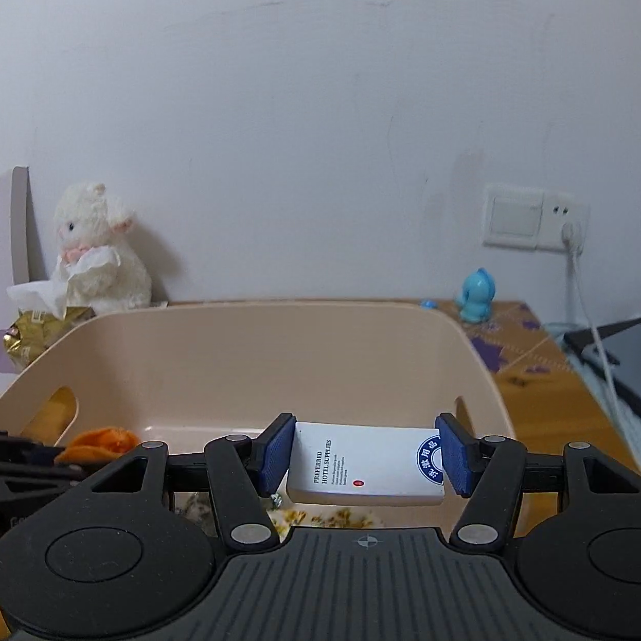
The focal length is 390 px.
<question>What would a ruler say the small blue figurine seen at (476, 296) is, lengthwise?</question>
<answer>2.9 inches.</answer>
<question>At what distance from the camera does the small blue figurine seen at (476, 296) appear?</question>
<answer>19.1 inches.</answer>
